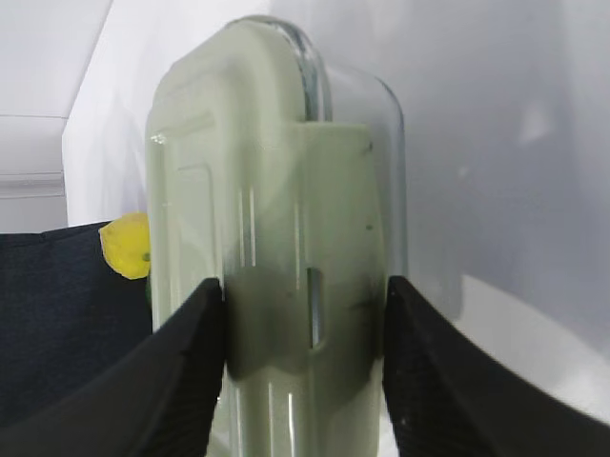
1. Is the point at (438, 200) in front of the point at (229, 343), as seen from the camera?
No
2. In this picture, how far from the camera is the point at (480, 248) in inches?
5.1 in
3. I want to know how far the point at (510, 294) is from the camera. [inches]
4.8 in
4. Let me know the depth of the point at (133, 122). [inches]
17.5 in
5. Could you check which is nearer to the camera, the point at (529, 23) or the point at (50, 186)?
The point at (529, 23)
